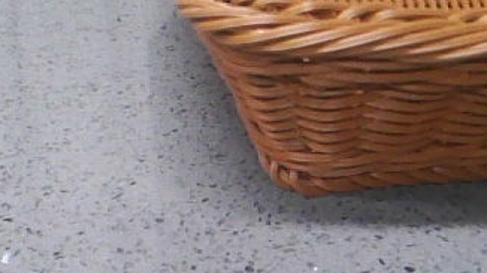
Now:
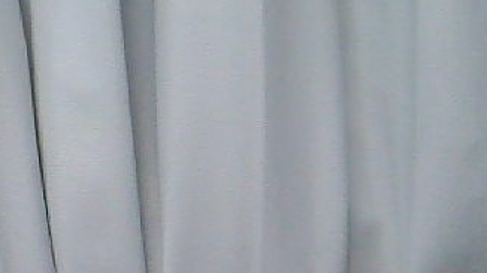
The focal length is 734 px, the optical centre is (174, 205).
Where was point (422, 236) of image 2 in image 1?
out of view
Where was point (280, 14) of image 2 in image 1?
out of view
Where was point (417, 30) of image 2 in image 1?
out of view
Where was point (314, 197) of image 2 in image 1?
out of view
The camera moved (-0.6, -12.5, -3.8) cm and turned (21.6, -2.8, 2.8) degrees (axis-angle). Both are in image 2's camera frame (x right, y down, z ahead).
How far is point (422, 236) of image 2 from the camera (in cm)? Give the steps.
In image 1: out of view, so can't triangulate
Estimated depth ≈ 65.4 cm
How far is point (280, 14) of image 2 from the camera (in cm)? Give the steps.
In image 1: out of view, so can't triangulate
Estimated depth ≈ 61.4 cm
